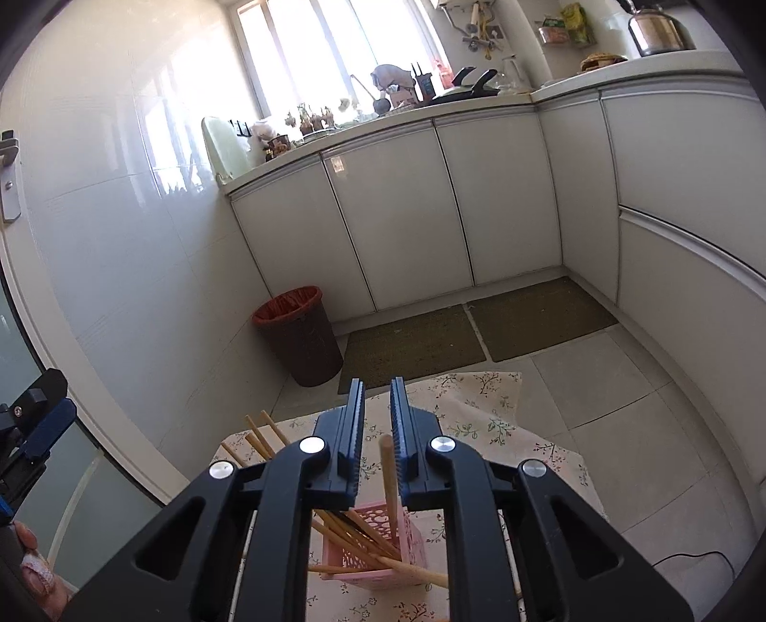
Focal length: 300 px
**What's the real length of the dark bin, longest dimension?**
370 mm.

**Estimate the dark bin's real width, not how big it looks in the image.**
219 mm.

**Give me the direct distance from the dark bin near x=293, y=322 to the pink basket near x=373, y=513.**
734 mm.

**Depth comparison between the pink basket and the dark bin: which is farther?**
The dark bin.

